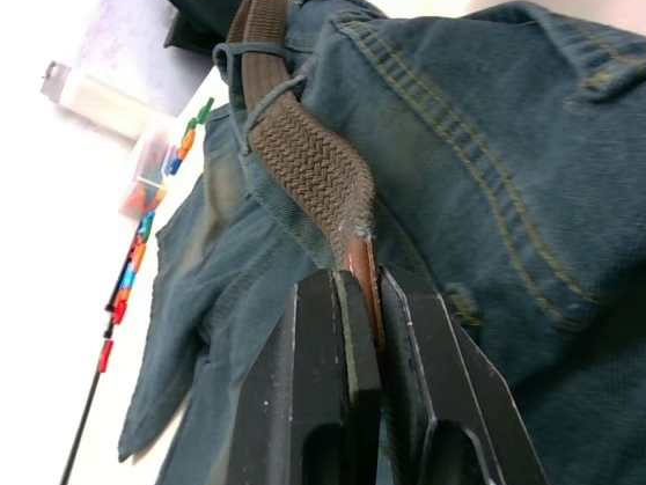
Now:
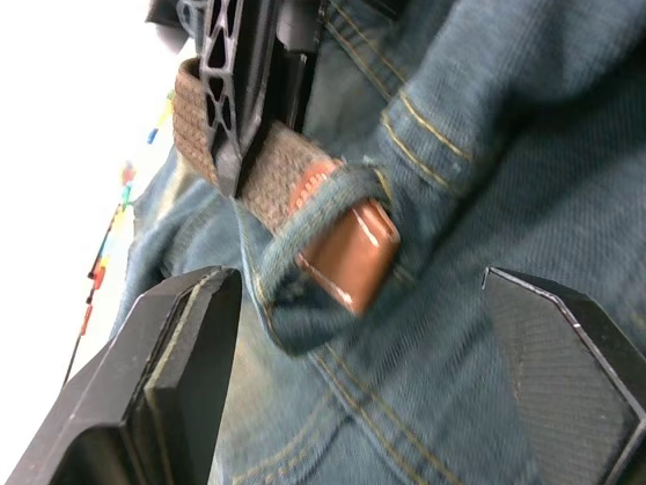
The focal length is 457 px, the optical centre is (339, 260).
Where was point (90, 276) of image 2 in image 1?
[108, 308]
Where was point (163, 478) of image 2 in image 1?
on the gripper
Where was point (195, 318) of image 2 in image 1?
on the gripper
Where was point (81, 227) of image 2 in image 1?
[101, 259]
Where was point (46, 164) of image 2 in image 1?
[66, 195]
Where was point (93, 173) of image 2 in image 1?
[112, 202]
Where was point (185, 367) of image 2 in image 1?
on the gripper
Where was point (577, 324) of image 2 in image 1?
on the gripper
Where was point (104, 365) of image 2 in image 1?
on the gripper
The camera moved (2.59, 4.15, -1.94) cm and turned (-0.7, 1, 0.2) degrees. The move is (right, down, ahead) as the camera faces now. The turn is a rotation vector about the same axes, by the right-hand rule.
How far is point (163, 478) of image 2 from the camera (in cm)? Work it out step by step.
In image 1: it moves with the camera, so can't triangulate
Depth by eye: about 6.5 cm
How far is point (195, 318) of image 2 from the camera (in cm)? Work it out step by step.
In image 1: it moves with the camera, so can't triangulate
Depth by eye: about 7.2 cm
